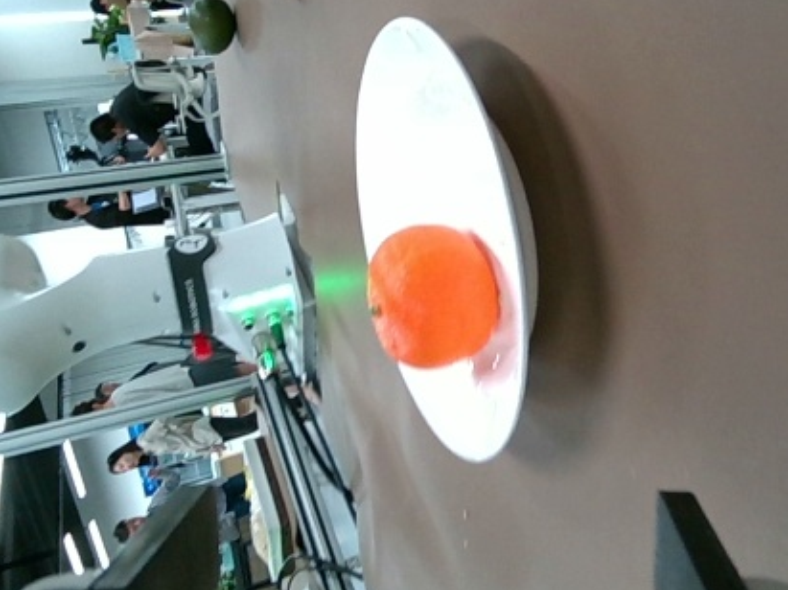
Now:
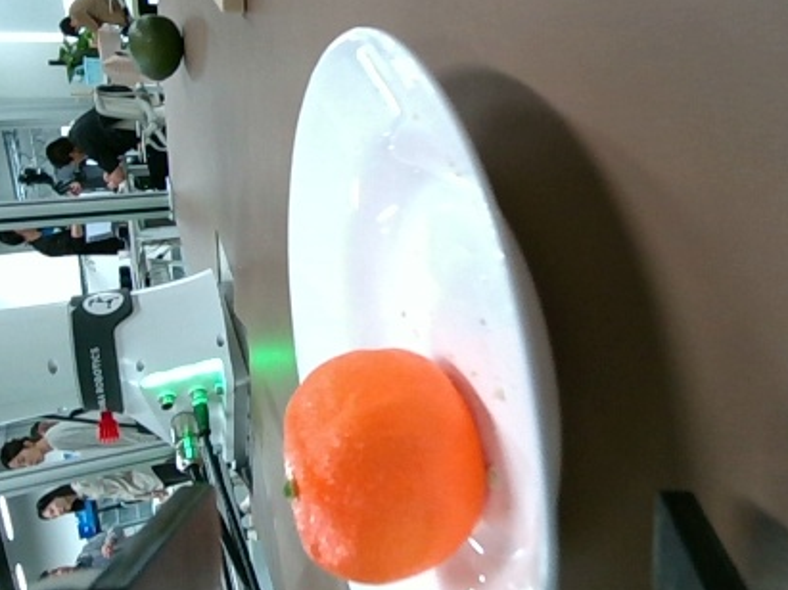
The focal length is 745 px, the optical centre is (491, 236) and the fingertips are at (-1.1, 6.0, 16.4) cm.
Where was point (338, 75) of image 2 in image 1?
[389, 48]
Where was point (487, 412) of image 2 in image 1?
[497, 259]
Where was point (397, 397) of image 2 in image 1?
[440, 247]
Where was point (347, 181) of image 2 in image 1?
[397, 119]
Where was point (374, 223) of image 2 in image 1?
[415, 147]
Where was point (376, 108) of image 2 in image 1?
[415, 68]
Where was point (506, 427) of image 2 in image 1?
[507, 265]
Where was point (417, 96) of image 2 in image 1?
[440, 57]
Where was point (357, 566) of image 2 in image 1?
[417, 355]
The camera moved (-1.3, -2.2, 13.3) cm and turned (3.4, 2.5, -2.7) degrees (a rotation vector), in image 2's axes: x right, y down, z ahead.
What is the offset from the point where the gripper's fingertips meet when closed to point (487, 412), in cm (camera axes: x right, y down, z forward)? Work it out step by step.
In image 1: (497, 259)
Lens distortion: small
With the camera's turn undone = (497, 259) rotated by (-3.4, -2.5, 2.7) degrees = (462, 303)
Disparity in y = 303 − 412 = -109 px
Pixels from centre = 303 − 236 = 67 px
Depth = (focal length × move down − pixels from centre × move ahead) ÷ disparity = (745 × (-2.2) − 67 × 13.3) ÷ (-109) = (-1639 − 891.1) ÷ (-109) = -2530.1 ÷ (-109) = 23.2 cm
Right of the camera = (x − centre x) × depth ÷ focal length = (487 − 491) × 23.2 ÷ 745 = -0.1 cm
Down from the camera = (y − centre y) × depth ÷ focal length = (412 − 236) × 23.2 ÷ 745 = 5.5 cm
From the fingertips = (right, down, depth) − fingertips = (-0.1, 5.5, 23.2) − (-1.1, 6.0, 16.4) = (1.0, -0.5, 6.8) cm
Is that point where the fingertips would close? no
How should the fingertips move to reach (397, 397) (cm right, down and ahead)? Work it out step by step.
In image 1: (440, 247)
Lens distortion: small
With the camera's turn undone = (440, 247) rotated by (-3.4, -2.5, 2.7) degrees = (406, 288)
Disparity in y = 288 − 397 = -109 px
Pixels from centre = 288 − 236 = 52 px
Depth = (focal length × move down − pixels from centre × move ahead) ÷ disparity = (745 × (-2.2) − 52 × 13.3) ÷ (-109) = (-1639 − 691.6) ÷ (-109) = -2330.6 ÷ (-109) = 21.4 cm
Right of the camera = (x − centre x) × depth ÷ focal length = (397 − 491) × 21.4 ÷ 745 = -2.7 cm
Down from the camera = (y − centre y) × depth ÷ focal length = (397 − 236) × 21.4 ÷ 745 = 4.6 cm
From the fingertips = (right, down, depth) − fingertips = (-2.7, 4.6, 21.4) − (-1.1, 6.0, 16.4) = (-1.6, -1.4, 5.0) cm
Is that point where the fingertips would close? no
